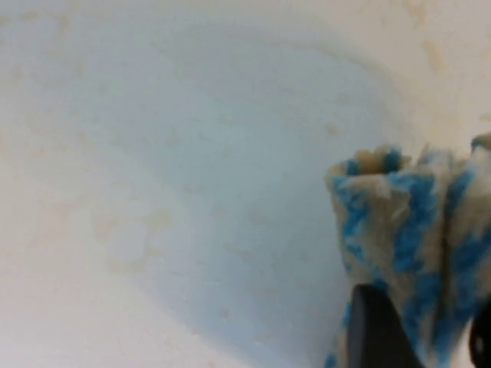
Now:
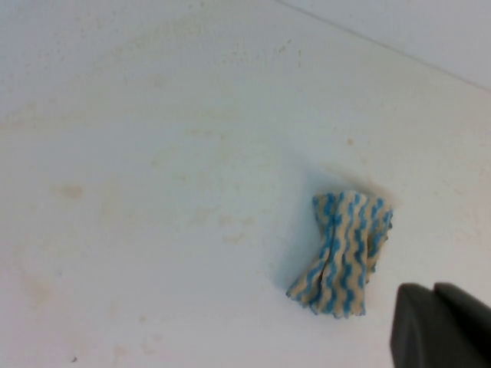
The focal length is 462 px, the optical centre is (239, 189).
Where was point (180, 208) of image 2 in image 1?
[12, 188]
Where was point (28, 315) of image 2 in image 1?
out of view
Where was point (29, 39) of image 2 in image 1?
out of view
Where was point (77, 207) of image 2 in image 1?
out of view
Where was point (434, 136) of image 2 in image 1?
out of view
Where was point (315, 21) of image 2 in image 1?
out of view
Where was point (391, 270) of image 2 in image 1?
out of view
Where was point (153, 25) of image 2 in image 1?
out of view
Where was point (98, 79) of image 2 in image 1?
out of view
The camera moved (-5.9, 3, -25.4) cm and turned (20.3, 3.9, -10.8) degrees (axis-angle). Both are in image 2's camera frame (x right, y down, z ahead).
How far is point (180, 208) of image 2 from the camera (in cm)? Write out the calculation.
Same point in image 1: (12, 188)
Lens distortion: small
Corrected for the turn = (12, 188) rotated by (-20.3, -3.9, 10.8) degrees = (-52, 310)
Parallax in x = -52 − 180 = -232 px
Pixels from centre = -52 − 239 = -291 px
Depth = (focal length × move right − pixels from centre × move ahead) / parallax = (462 × (-5.9) − (-291) × (-25.4)) / (-232) = (-2725.8 − 7391.4) / (-232) = -10117.2 / (-232) = 43.6 cm
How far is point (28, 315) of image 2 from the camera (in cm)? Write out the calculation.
Same point in image 1: out of view, so can't triangulate
Depth ≈ 40.4 cm
